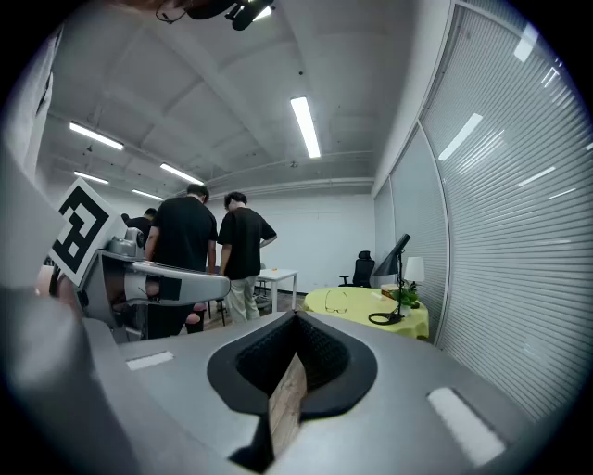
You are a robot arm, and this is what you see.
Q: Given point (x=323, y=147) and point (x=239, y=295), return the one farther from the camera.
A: point (x=323, y=147)
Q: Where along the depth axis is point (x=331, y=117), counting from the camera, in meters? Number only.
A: 2.2
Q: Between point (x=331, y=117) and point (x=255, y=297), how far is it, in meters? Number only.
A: 3.8
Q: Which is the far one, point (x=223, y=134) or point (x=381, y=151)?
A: point (x=223, y=134)
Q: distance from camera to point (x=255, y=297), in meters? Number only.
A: 2.4
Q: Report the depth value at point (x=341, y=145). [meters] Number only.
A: 2.9
